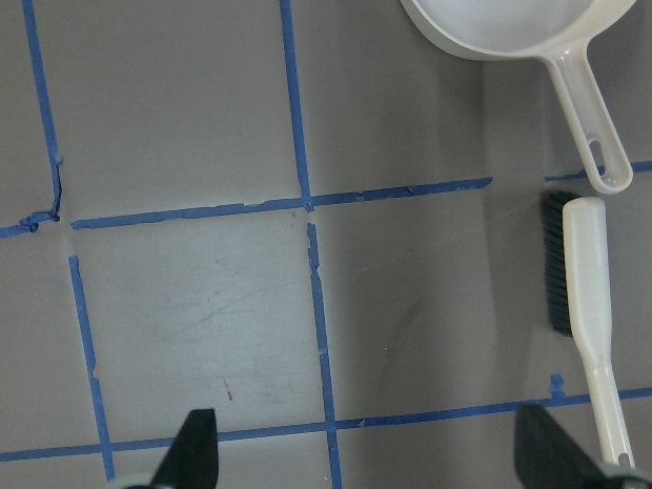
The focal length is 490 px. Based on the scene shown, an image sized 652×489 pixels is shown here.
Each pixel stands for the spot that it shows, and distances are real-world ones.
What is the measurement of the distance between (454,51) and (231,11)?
0.699 ft

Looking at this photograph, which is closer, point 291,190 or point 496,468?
point 291,190

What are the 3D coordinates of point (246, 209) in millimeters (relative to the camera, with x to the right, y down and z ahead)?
(-79, -35, 485)

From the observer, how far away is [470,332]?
19.90 inches

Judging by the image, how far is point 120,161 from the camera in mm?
476

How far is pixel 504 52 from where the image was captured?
46.7cm

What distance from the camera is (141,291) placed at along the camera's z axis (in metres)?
0.495

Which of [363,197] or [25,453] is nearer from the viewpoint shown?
[363,197]

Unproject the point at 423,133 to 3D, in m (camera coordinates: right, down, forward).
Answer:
(0.095, -0.109, 0.477)

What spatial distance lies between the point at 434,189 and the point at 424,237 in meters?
0.048

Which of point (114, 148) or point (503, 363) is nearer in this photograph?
point (114, 148)

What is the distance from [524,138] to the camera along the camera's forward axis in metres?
0.479

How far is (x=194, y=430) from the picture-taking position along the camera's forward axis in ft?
0.428

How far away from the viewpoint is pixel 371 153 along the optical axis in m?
0.479

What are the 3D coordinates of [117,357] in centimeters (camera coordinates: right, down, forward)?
(-21.6, 11.6, 50.4)

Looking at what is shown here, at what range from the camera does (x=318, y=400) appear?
20.22 inches

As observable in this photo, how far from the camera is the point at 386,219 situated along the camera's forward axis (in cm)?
48.8

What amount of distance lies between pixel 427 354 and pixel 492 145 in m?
0.222

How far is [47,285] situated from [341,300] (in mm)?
297

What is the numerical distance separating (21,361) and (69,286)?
9.7cm

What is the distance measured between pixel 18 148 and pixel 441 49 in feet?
1.379
